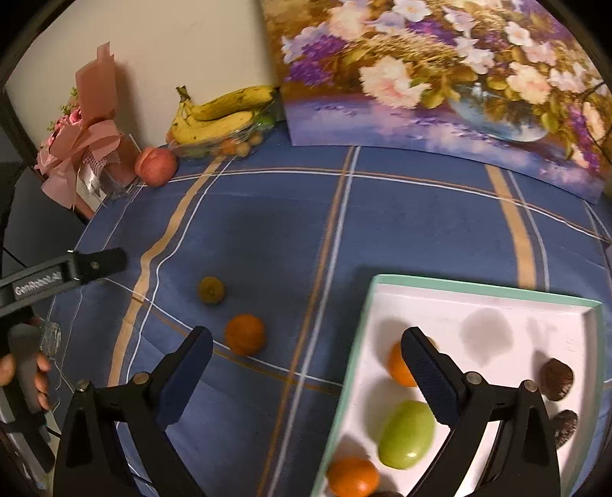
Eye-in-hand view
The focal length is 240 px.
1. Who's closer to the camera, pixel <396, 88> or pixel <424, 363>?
Pixel <424, 363> is in front.
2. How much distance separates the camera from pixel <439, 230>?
Its depth is about 0.204m.
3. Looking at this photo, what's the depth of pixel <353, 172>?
About 0.270m.
